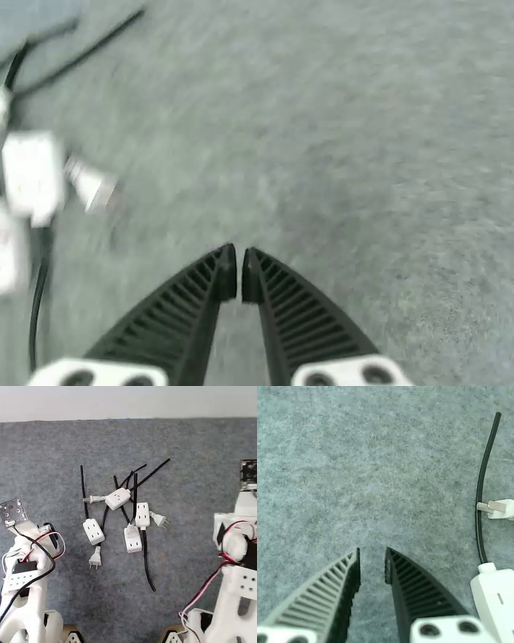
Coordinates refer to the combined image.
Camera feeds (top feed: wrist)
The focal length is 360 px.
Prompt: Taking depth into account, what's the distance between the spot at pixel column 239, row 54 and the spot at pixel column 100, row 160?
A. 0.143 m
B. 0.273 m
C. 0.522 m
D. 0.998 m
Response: A. 0.143 m

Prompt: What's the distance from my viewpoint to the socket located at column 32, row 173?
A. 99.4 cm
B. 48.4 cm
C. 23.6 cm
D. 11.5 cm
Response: C. 23.6 cm

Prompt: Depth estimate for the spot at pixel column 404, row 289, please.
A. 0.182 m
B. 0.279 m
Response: B. 0.279 m

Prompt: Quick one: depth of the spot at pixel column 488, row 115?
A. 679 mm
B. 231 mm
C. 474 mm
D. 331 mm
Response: D. 331 mm

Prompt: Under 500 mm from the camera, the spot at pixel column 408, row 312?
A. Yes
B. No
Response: A. Yes

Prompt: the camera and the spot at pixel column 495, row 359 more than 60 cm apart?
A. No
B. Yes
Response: A. No

